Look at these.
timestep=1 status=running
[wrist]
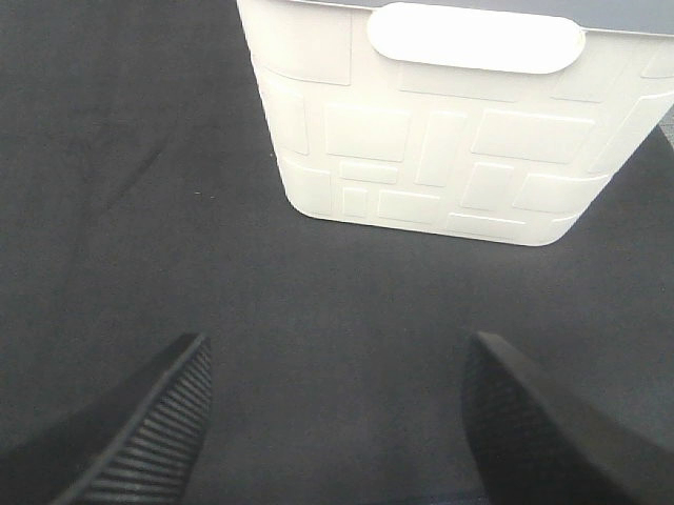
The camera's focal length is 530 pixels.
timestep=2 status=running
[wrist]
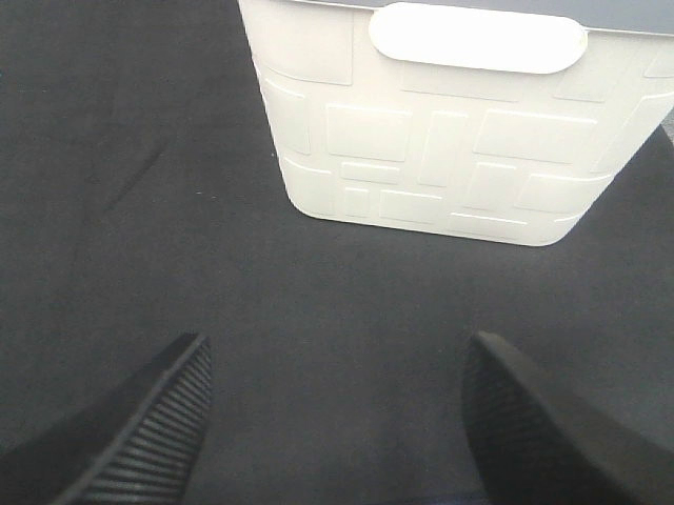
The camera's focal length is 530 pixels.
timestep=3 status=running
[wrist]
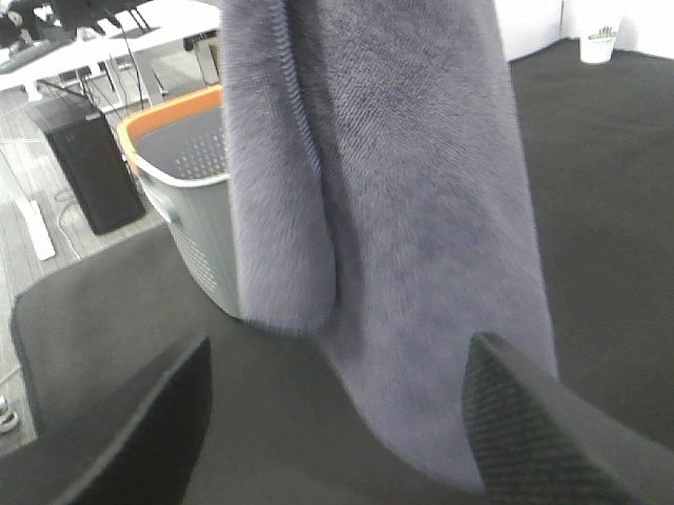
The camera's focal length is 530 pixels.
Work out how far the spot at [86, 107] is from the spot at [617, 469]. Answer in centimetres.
221.9
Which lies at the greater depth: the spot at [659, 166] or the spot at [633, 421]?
spot at [659, 166]
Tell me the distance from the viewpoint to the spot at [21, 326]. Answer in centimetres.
68.0
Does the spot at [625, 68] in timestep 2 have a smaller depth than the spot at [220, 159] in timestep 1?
Yes
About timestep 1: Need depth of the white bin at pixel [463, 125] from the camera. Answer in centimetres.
27.9
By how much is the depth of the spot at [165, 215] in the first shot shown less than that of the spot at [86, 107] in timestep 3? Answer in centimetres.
159.8
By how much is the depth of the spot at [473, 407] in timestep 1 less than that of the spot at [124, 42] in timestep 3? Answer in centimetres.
188.6
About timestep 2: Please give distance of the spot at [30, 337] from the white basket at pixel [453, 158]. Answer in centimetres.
29.1
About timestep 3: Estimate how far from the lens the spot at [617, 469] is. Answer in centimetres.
6.7
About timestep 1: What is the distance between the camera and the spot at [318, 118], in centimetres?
29.2
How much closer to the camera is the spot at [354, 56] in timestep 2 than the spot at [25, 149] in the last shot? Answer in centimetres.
287.2
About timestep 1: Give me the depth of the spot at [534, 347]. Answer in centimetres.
33.7
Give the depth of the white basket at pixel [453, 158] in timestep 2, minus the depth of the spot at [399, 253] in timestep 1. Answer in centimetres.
-7.3
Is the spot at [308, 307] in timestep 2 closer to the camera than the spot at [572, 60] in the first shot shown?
No
